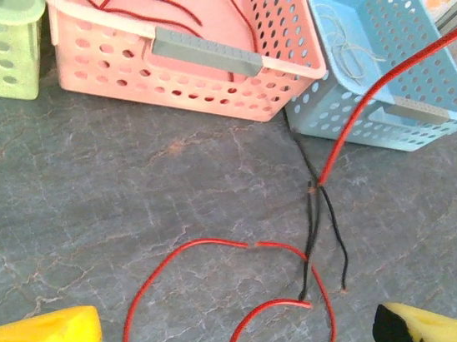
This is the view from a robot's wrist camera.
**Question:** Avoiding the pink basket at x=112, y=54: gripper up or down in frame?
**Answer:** down

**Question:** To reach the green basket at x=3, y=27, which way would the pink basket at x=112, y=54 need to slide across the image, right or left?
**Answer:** left

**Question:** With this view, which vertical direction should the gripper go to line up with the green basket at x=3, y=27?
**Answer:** up

